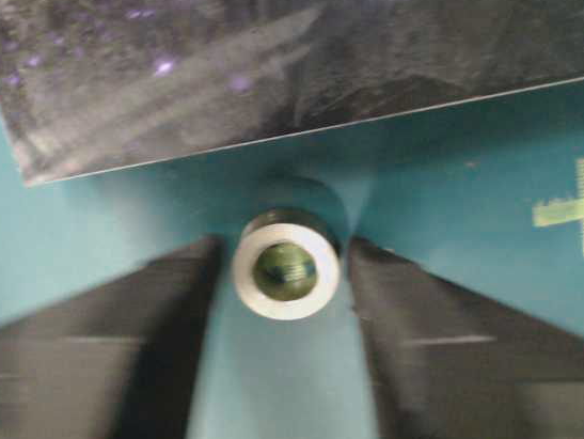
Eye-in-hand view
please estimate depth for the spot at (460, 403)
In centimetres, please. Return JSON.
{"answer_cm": 8.9}

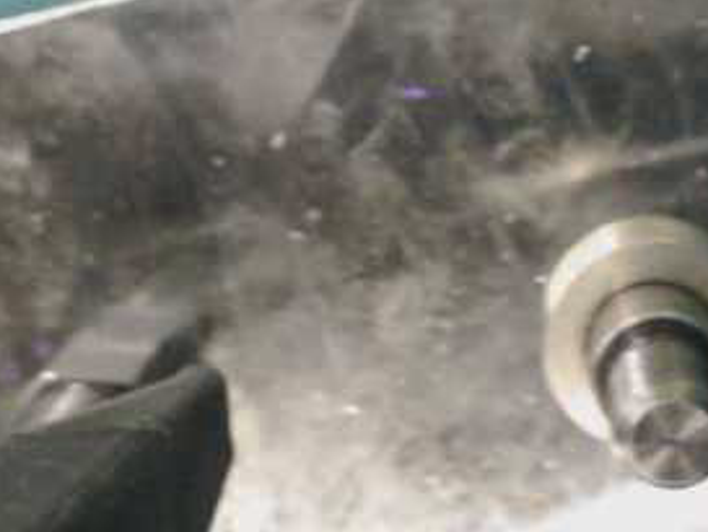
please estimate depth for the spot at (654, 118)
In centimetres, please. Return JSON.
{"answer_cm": 20.6}

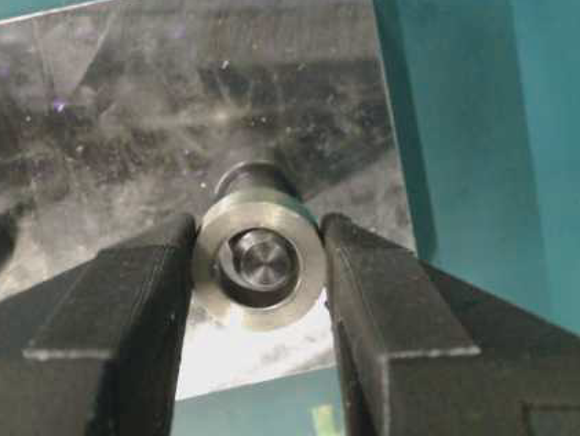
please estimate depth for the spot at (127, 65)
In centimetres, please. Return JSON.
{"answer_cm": 20.3}

